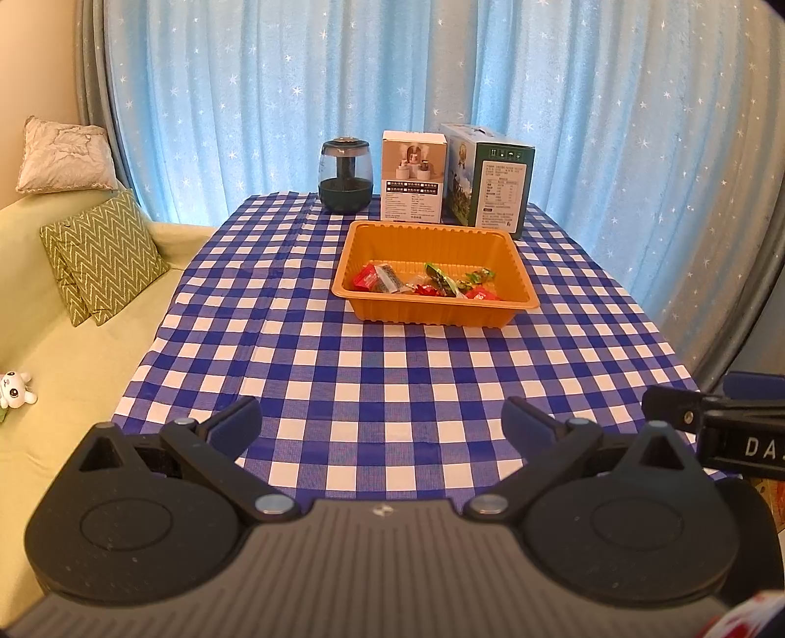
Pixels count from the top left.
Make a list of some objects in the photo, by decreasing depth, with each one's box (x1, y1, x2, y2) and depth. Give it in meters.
1. dark transparent humidifier: [318, 137, 373, 213], 0.813 m
2. brown and white box: [381, 131, 447, 223], 0.724 m
3. blue star curtain: [105, 0, 785, 366], 0.719 m
4. green cardboard box: [440, 124, 535, 239], 0.657 m
5. orange plastic basket: [332, 221, 539, 327], 0.624 m
6. snack packet: [466, 267, 495, 285], 0.593 m
7. snack packet: [402, 274, 431, 294], 0.567 m
8. snack packet: [373, 264, 405, 293], 0.555 m
9. snack packet: [414, 285, 442, 296], 0.546 m
10. snack packet: [425, 263, 459, 297], 0.543 m
11. snack packet: [465, 285, 499, 300], 0.534 m
12. snack packet: [352, 263, 378, 292], 0.502 m

